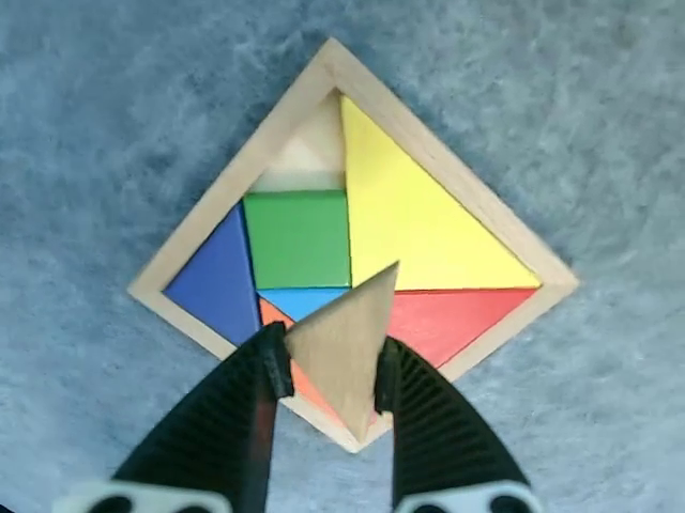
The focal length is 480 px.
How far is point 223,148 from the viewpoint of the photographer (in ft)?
0.545

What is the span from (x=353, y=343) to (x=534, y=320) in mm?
102

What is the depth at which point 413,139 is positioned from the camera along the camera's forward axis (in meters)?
0.154

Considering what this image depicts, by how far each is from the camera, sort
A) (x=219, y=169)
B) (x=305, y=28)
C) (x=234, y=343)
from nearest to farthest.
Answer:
(x=305, y=28)
(x=219, y=169)
(x=234, y=343)

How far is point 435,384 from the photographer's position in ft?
0.342

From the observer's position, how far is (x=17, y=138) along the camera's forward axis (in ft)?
0.549

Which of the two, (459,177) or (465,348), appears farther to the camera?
(465,348)

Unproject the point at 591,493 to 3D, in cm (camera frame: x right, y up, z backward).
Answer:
(11.2, -11.2, -22.9)

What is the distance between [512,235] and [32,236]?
0.177 m

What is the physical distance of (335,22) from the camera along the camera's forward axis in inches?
5.85

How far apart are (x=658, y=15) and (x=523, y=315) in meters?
0.105

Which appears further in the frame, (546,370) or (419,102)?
(546,370)

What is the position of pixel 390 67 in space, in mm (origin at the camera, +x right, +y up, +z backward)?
(11, 60, -154)

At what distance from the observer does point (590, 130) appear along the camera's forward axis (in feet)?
0.523

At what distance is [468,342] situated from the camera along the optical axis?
185 millimetres

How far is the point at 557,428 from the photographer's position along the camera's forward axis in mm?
213

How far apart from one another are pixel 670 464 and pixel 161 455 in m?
0.233

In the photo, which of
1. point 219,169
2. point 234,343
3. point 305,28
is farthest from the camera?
point 234,343

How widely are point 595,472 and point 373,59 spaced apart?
206mm

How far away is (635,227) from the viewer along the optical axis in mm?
173

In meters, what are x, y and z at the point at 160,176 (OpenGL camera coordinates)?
(-0.069, 0.028, -0.171)

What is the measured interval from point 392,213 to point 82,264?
0.398 ft

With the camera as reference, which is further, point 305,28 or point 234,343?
point 234,343
